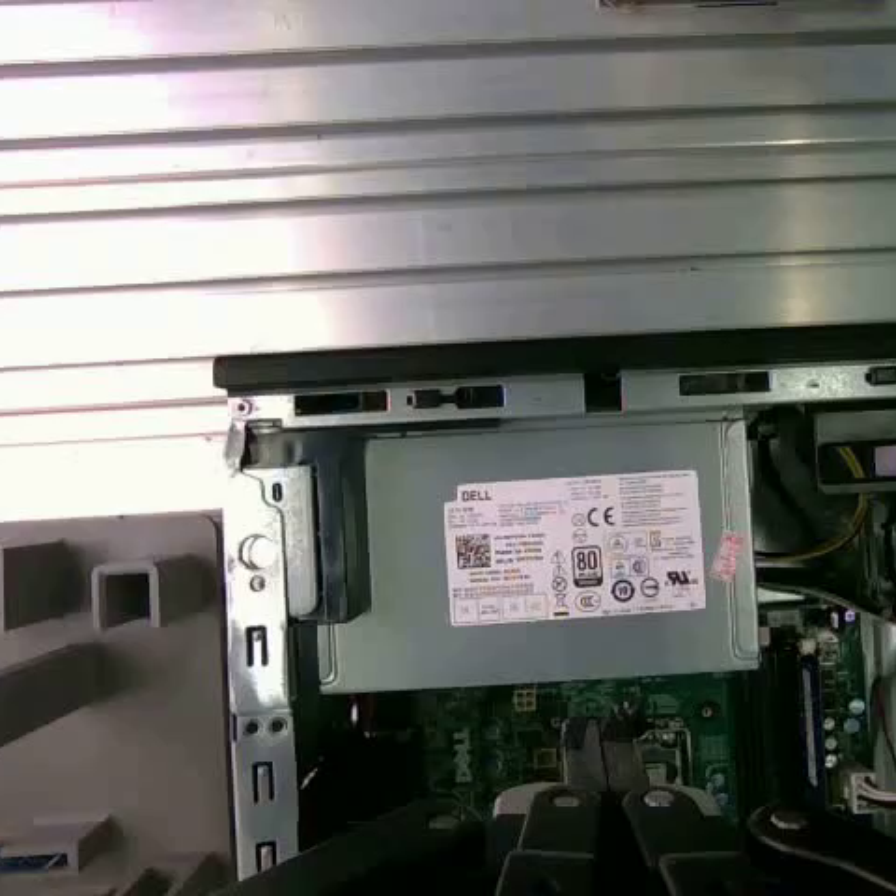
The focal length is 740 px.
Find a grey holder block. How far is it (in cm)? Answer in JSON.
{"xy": [155, 592], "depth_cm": 33.1}
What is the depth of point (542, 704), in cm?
36.3
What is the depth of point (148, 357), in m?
0.378
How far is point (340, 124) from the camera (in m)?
0.385
